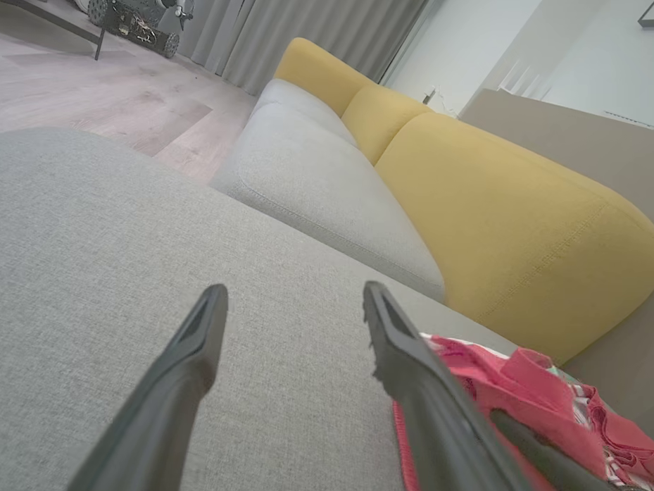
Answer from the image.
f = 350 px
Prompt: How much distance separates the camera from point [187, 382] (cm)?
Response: 7.0

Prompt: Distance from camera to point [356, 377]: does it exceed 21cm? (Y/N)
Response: Y

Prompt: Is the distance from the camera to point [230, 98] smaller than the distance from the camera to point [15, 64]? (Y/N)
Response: N

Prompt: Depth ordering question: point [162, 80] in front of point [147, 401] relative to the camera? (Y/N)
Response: N

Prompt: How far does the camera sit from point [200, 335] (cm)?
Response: 8.0

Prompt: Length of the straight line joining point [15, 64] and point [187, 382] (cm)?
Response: 183.7

